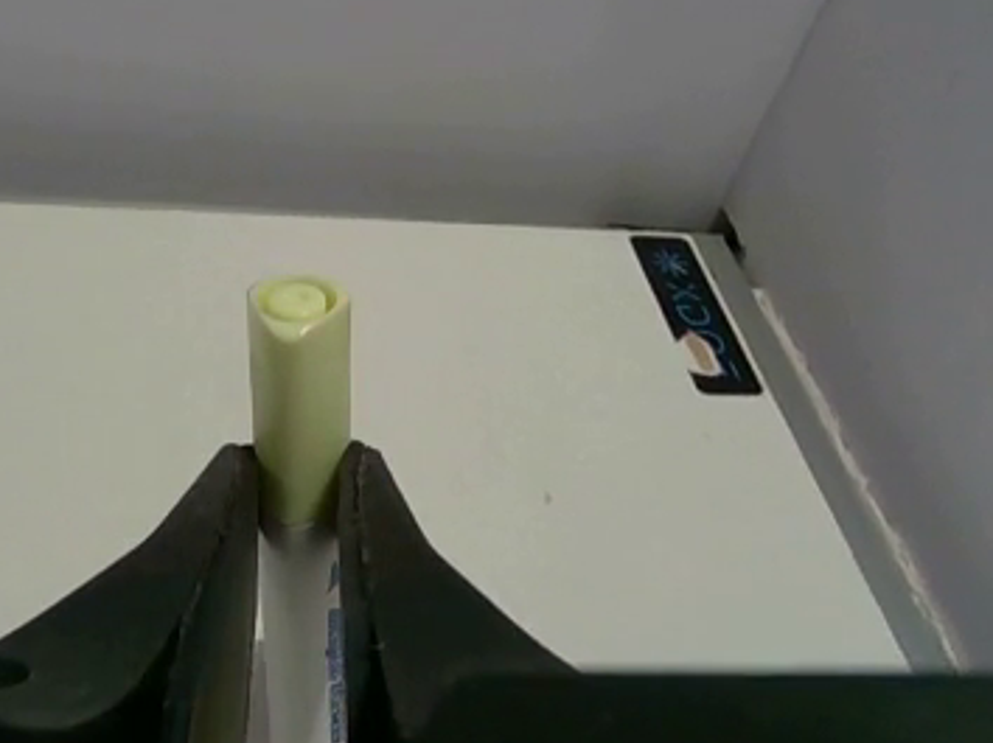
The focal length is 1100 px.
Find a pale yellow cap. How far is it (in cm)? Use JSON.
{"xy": [295, 309], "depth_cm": 13.4}
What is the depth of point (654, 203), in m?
0.64
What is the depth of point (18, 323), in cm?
46.8
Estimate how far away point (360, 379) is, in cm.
47.8
